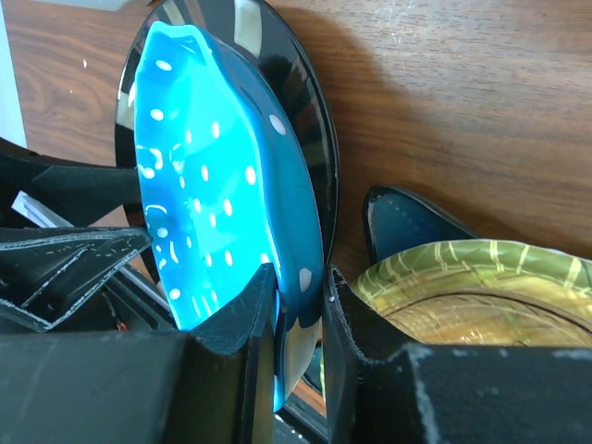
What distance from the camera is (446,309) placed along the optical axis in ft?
0.498

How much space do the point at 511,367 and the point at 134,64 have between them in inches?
11.48

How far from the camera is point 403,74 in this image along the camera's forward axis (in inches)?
7.12

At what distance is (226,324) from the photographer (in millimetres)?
85

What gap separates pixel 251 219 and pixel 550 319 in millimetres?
131

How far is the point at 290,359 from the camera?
5.14 inches

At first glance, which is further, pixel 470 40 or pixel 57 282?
pixel 57 282

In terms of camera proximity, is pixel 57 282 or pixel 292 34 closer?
pixel 292 34

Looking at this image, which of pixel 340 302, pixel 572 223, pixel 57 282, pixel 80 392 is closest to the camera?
pixel 80 392

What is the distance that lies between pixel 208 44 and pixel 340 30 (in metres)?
0.089

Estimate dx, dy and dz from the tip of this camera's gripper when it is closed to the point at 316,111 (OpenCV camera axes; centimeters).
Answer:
(0.7, -7.0, 1.4)

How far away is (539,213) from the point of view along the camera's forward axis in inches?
6.30

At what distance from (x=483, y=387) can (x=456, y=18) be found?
0.176 meters

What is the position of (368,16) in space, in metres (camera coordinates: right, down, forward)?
(0.033, -0.108, 0.184)

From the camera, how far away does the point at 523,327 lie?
13.7 cm

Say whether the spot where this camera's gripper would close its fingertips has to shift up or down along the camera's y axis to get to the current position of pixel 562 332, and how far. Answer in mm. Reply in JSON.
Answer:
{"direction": "down", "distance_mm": 19}

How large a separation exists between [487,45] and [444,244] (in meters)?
0.090

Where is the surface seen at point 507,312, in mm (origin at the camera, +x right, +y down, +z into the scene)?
(77, 32, 137)

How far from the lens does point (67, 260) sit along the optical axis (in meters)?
0.211

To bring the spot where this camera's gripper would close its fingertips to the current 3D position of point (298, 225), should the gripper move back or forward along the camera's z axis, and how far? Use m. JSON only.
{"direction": "back", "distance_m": 0.022}

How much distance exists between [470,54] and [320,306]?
5.08 inches

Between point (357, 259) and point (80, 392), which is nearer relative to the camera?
point (80, 392)

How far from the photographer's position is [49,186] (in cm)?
26.4

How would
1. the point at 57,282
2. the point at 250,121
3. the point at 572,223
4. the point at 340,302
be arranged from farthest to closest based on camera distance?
the point at 57,282 → the point at 572,223 → the point at 250,121 → the point at 340,302

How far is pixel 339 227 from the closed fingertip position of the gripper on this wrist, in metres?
0.086

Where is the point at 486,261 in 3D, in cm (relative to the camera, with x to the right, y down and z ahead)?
(6.6, 1.2, 13.1)

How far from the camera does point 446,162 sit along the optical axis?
179 millimetres
